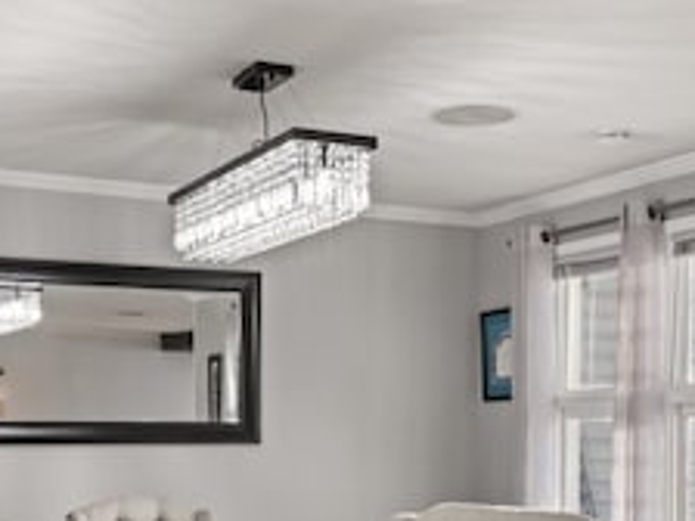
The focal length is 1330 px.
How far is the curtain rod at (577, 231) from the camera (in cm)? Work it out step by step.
Edge pixels: (545, 237), (619, 223)
Real span ≈ 32.5 cm
Apparent span = √((619 - 545)² + (237 - 223)²) = 75 px
Depth = focal length · real span / apparent span = 1330 · 32.5 / 75 = 576.3 cm
